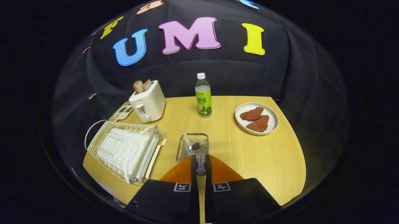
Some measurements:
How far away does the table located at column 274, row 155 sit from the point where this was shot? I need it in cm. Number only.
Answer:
25.4
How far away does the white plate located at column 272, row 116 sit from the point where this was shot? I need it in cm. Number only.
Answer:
38.3
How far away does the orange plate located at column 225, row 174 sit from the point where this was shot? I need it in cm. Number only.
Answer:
8.4
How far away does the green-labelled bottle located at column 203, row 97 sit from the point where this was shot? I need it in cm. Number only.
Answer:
37.6
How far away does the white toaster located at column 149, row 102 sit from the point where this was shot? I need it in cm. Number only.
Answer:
39.1
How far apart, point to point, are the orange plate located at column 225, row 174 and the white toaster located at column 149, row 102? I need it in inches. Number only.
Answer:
16.4
